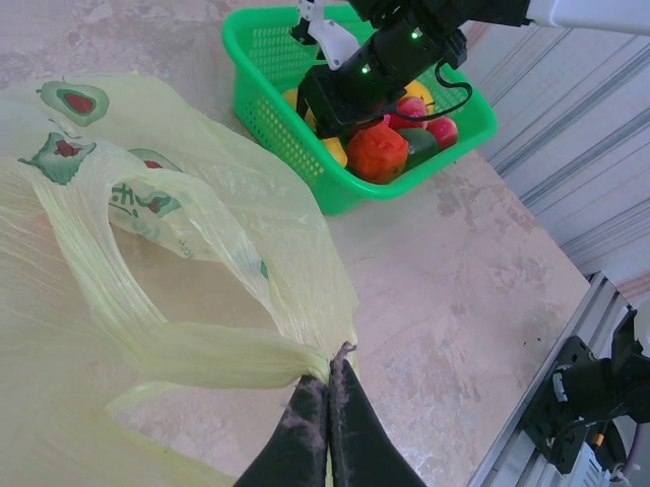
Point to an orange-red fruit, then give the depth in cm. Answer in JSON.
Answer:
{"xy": [378, 152], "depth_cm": 46.7}

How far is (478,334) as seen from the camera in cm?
48.1

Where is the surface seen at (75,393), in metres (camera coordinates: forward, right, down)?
(0.269, -0.169, 0.105)

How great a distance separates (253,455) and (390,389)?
148 millimetres

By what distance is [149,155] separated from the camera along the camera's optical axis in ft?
1.009

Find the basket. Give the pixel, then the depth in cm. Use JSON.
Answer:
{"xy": [264, 91], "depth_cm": 38.0}

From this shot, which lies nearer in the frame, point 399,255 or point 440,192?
point 399,255

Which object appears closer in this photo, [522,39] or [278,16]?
[278,16]

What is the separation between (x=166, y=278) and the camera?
33.7cm

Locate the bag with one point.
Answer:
(152,335)

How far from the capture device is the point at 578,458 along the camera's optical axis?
0.452 metres

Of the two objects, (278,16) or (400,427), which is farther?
(278,16)

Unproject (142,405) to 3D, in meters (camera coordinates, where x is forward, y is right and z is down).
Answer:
(0.285, -0.130, 0.120)

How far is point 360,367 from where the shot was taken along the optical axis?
1.258 feet

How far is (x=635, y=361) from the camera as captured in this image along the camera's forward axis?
405 mm

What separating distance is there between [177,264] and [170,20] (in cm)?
35.7

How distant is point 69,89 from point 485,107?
0.535 m

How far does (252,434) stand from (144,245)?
0.182m

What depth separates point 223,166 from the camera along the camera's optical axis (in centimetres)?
32.9

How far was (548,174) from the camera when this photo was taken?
70.9cm
